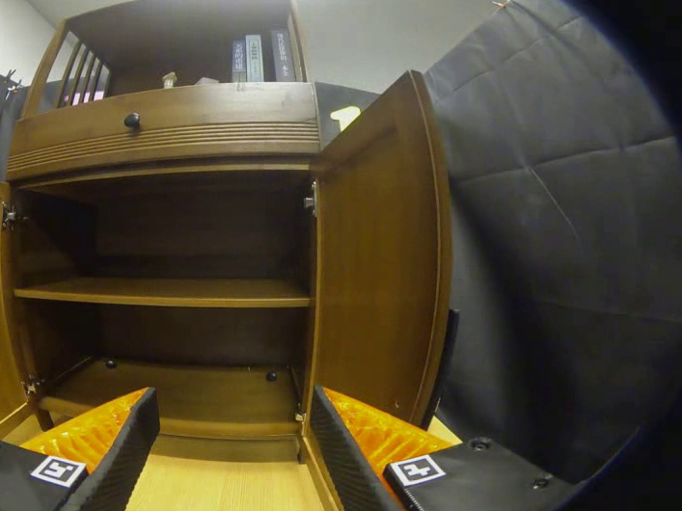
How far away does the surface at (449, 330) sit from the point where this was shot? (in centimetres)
about 20.4 cm
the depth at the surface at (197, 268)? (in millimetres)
about 691 mm
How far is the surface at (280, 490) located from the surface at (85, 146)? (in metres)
about 0.737 m
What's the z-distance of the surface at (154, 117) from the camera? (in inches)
about 14.6 in
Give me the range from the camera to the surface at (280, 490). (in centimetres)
about 37.8 cm
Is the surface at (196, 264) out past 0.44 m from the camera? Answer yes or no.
yes
